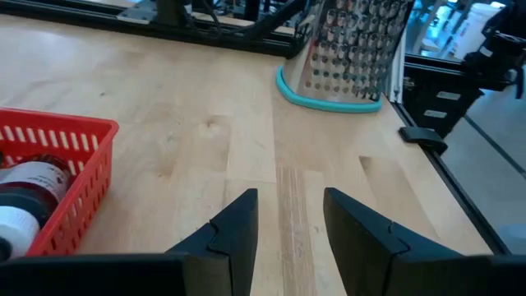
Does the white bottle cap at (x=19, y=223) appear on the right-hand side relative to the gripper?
nope
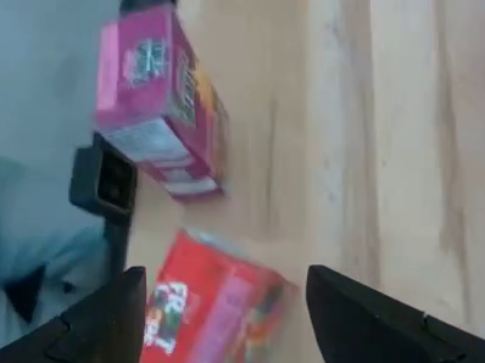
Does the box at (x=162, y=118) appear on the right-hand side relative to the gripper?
nope
